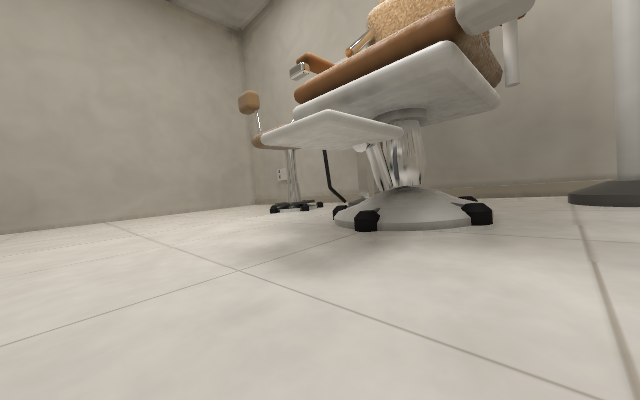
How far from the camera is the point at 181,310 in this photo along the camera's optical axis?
407 mm

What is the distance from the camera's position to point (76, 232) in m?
1.931

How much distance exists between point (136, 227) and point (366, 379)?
88.37 inches

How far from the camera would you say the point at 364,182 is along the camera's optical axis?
218.4cm

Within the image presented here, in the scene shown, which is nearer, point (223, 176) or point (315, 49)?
point (315, 49)

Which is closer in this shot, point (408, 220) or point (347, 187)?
point (408, 220)

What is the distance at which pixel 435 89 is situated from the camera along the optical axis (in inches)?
34.93

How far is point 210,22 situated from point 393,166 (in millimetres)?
4186

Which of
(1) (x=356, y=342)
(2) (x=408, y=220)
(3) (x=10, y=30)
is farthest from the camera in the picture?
(3) (x=10, y=30)

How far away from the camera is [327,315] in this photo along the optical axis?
35.1cm

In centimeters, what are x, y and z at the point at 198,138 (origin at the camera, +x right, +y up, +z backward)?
(-177.2, 89.7, -360.1)

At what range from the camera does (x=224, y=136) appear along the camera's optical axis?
3.881 m

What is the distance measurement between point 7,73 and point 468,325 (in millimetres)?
4030

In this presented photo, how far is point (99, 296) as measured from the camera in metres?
0.502

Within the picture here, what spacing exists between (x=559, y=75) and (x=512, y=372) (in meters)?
2.151

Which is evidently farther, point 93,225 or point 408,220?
point 93,225

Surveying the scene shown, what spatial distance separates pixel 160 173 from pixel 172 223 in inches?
64.06

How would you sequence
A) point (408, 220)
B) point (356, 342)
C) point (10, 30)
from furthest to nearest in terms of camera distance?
point (10, 30) → point (408, 220) → point (356, 342)

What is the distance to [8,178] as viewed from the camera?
2.354 meters

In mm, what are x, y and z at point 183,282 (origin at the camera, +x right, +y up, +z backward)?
(-301, -182, -544)

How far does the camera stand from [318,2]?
2909mm

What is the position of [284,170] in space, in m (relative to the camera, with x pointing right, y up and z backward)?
(-0.517, 0.429, -3.593)

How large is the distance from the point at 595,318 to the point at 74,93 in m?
4.058
